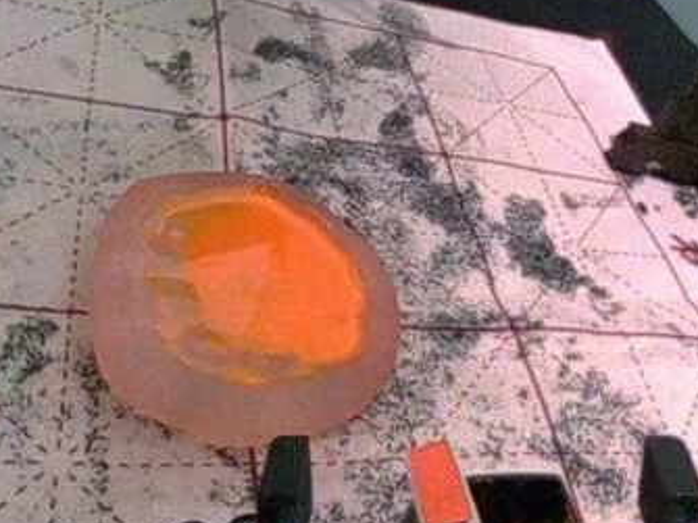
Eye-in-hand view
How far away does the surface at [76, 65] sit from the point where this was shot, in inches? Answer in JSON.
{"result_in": 13}
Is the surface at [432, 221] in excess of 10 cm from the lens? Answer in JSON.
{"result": true}
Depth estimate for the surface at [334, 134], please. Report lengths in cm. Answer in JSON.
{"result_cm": 35}
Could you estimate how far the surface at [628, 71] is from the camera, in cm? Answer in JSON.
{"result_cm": 49}
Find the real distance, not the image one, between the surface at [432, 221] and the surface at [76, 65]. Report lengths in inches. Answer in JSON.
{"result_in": 6}
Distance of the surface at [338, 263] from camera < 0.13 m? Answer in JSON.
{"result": false}
